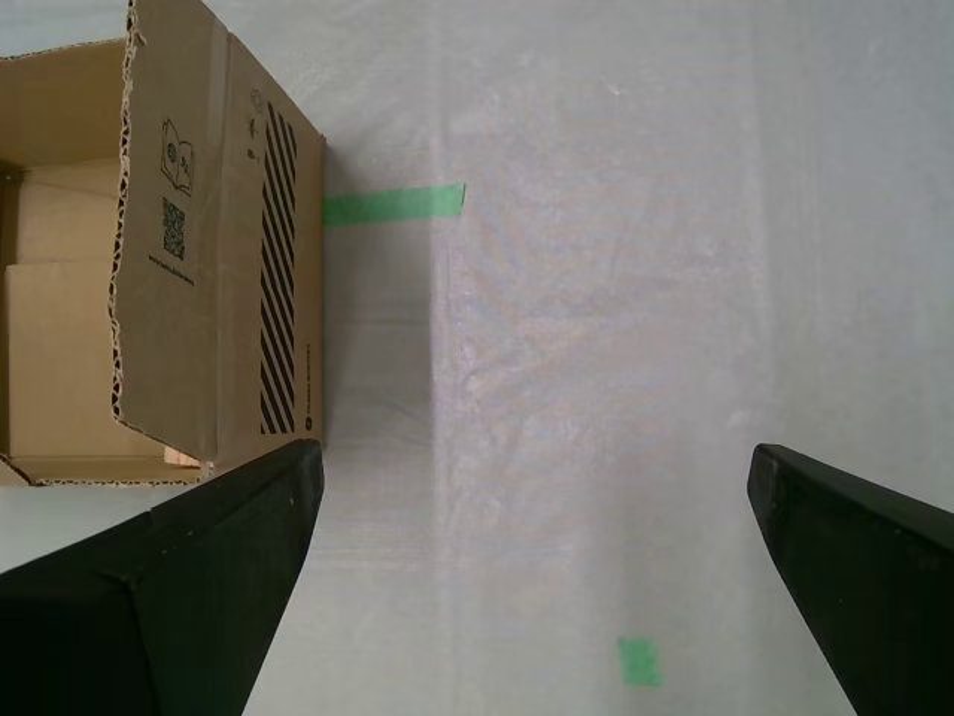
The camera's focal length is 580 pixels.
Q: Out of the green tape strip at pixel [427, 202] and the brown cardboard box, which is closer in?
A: brown cardboard box
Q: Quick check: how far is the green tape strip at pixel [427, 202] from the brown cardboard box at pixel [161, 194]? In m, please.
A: 0.177
